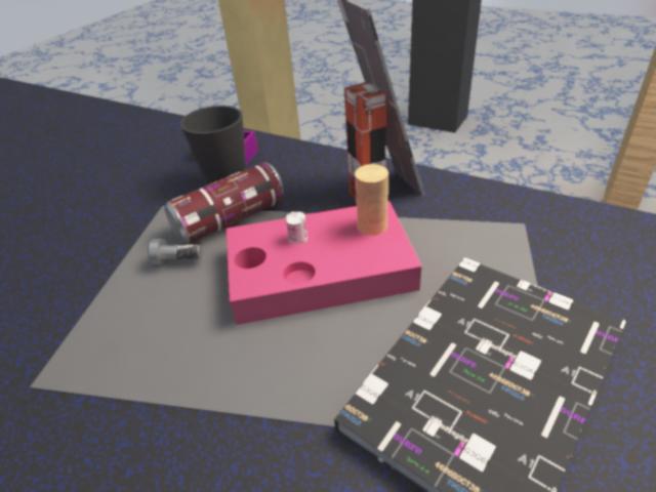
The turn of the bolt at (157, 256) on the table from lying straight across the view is 3°.
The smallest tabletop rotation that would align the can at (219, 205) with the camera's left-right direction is 36°.
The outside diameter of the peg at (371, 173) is 3.2 centimeters.
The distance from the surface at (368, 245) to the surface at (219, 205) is 17.9 centimeters.
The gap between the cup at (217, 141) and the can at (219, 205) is 2.1 centimeters.
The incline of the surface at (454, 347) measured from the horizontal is 0°.
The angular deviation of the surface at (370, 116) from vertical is 0°.
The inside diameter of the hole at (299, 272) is 3.2 centimeters.
